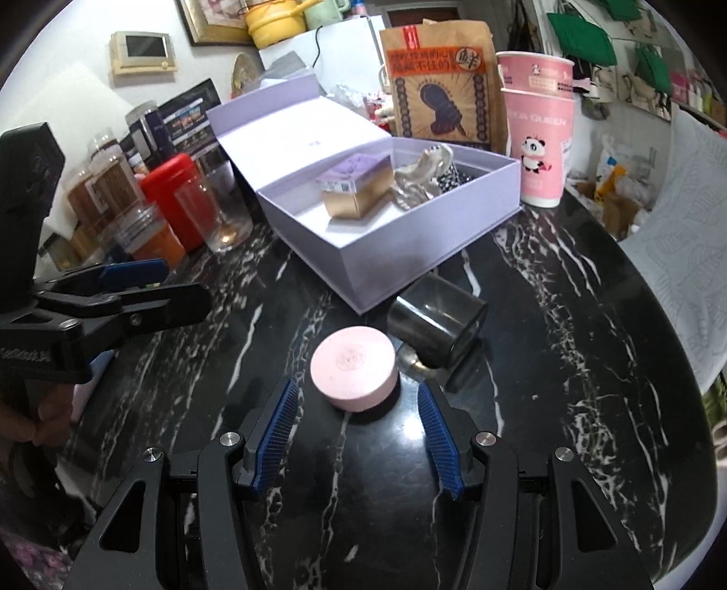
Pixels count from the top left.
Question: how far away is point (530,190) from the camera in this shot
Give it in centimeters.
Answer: around 24.9 cm

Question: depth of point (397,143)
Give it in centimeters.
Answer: around 36.4 cm

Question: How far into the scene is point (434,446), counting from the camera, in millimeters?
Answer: around 90 mm

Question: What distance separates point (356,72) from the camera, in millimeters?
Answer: around 790 mm

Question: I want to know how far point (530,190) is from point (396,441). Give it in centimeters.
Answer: around 28.9 cm

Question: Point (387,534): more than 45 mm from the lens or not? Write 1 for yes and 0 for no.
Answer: 1

